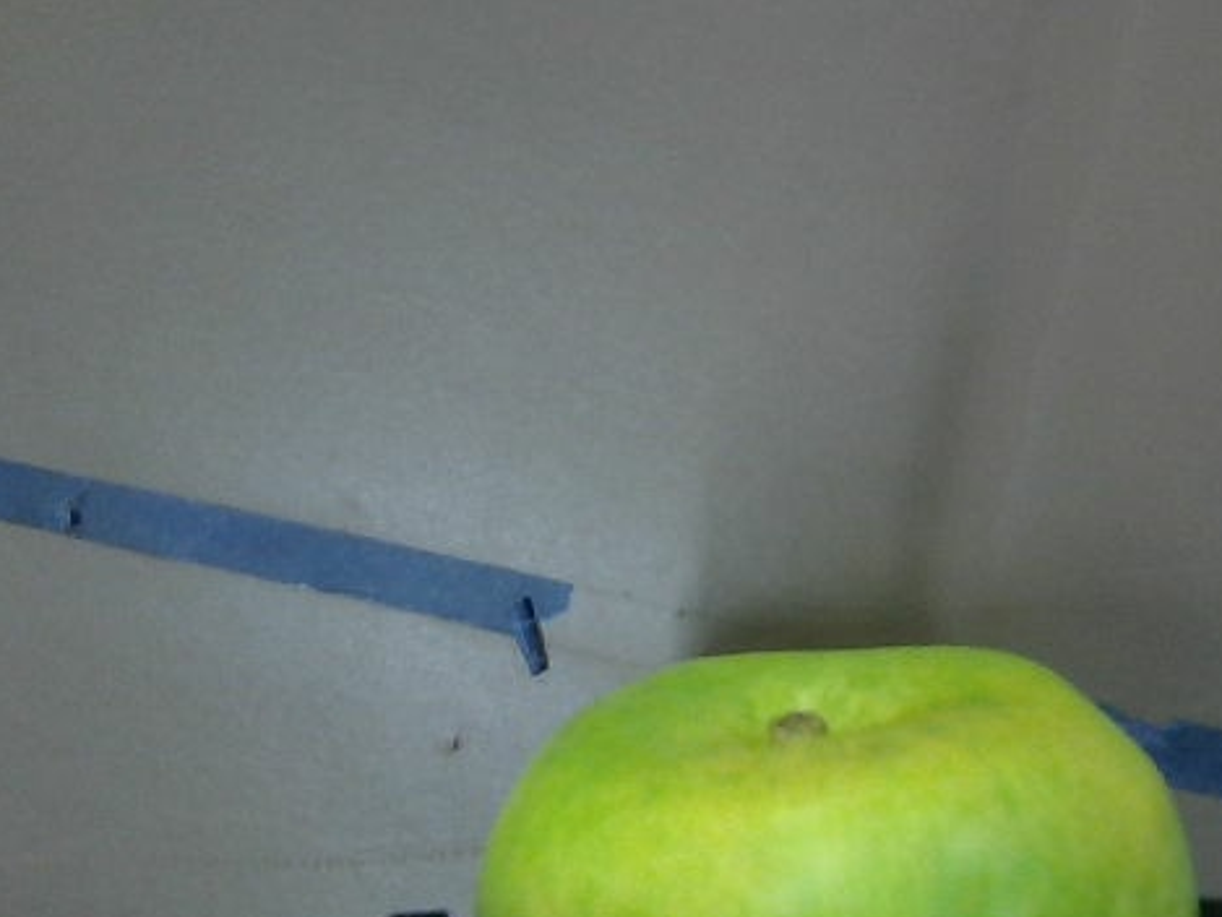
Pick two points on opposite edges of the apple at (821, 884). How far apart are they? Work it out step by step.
Real size ≈ 8.4 cm
Opposite edges: (480, 884), (1192, 884)
Size in pixels = 1192 − 480 = 712 px
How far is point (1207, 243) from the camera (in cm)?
16.3
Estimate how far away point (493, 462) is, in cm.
18.0
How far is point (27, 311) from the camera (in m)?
0.187
